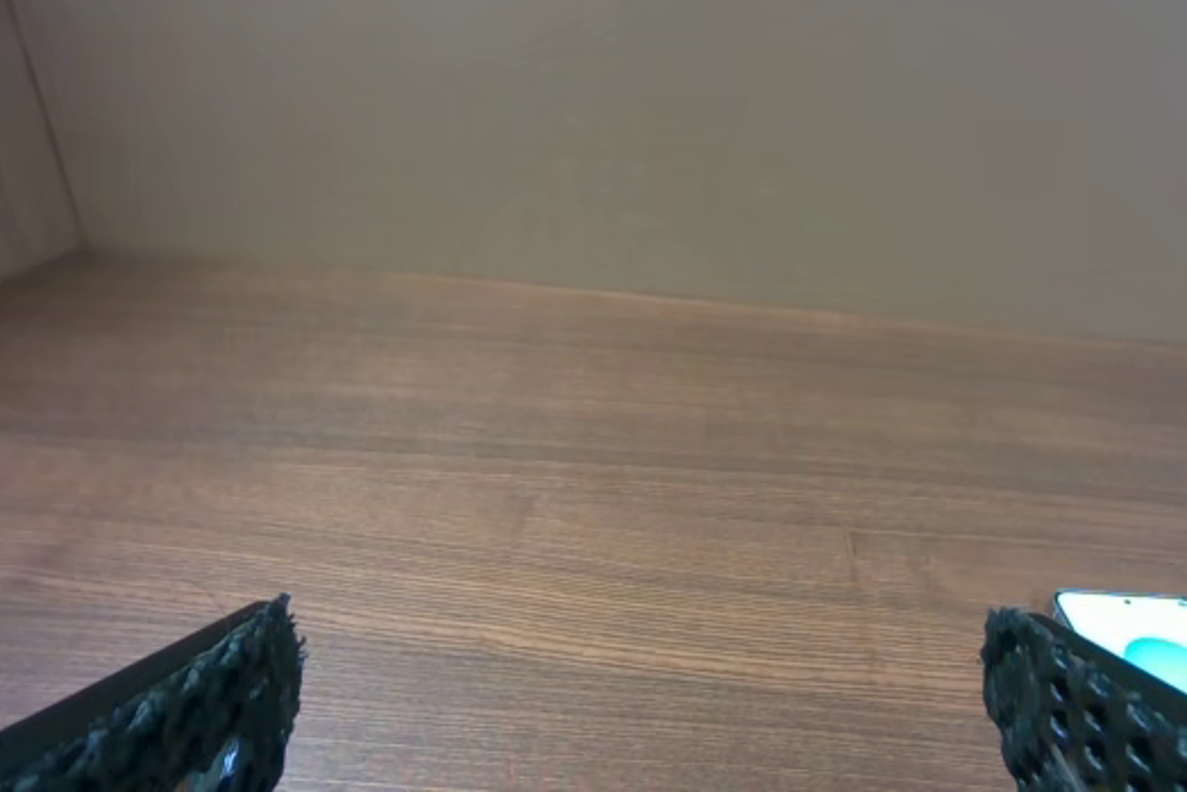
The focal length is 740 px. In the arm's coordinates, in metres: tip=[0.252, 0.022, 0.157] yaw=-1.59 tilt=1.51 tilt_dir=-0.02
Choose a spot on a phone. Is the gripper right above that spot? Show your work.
Phone: pixel (1158, 632)
Where the gripper would land: below the image
Gap right in the image ≈ 0.234 m
Gap up in the image ≈ 0.163 m
Image right, in the arm's axes = (cos(yaw), sin(yaw)) = (cos(-1.59), sin(-1.59)) = (-0.019, -1.000)
Image up, in the arm's axes = (-sin(yaw), cos(yaw)) = (1.000, -0.019)
Move = gap right × image right + gap up × image up = 0.234 × (-0.019, -1.000) + 0.163 × (1.000, -0.019) = (0.159, -0.237) m
Target = tip + move = (0.252, 0.022) + (0.159, -0.237) = (0.411, -0.215) m
Distance to move = √(0.159² + (-0.237)²) = 0.285 m
Lined up (within 0.02 m)? 0.285 ≥ 0.02, so no
